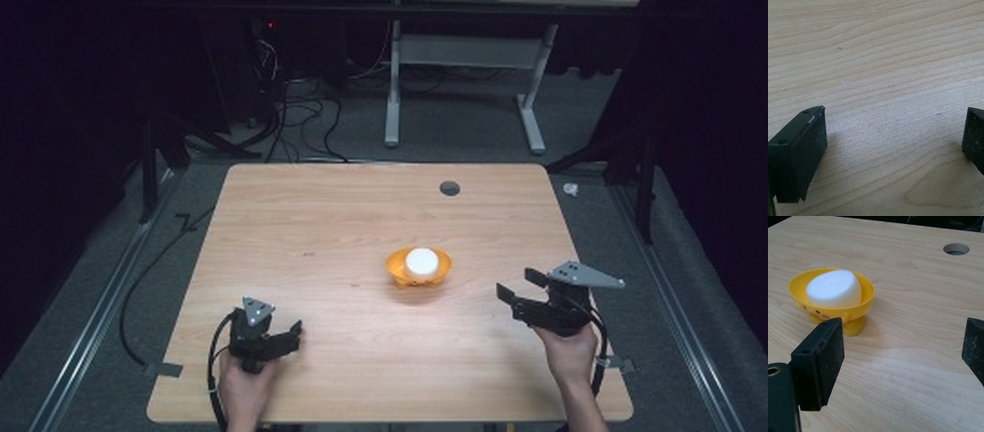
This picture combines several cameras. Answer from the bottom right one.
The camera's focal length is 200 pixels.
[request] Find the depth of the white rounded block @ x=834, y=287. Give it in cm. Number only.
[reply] 23.0
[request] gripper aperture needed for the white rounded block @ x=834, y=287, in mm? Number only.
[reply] 65
